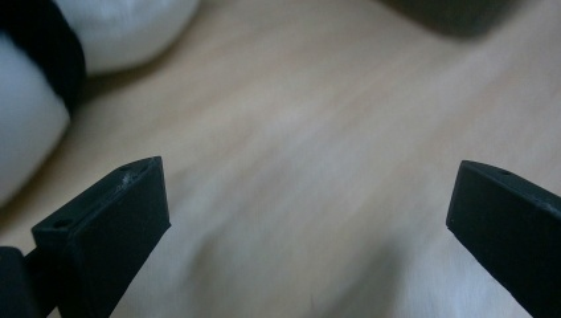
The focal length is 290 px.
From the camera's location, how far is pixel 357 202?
12.0 centimetres

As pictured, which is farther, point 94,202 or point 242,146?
point 242,146

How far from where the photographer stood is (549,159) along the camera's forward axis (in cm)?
13.1

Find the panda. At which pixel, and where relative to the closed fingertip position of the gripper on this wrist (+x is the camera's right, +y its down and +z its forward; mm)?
[131, 32], offset (-74, -61, 9)

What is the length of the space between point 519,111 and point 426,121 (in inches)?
1.95

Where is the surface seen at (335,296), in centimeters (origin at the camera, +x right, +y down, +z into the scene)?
(2.0, 4.9, 10.2)

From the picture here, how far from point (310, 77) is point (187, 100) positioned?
66 millimetres

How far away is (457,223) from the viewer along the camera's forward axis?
8.4 centimetres

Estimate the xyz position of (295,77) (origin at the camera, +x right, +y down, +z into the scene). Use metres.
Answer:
(0.009, -0.044, 0.155)

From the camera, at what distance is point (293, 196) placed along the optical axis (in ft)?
0.395

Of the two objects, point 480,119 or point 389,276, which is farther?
point 480,119

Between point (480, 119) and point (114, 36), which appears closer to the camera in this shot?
point (114, 36)

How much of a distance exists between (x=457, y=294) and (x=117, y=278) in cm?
11.0

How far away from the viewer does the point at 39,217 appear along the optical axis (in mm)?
114

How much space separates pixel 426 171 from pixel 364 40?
89mm

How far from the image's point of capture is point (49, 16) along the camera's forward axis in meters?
0.097

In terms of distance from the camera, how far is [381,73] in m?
0.157

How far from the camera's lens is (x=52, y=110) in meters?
0.103
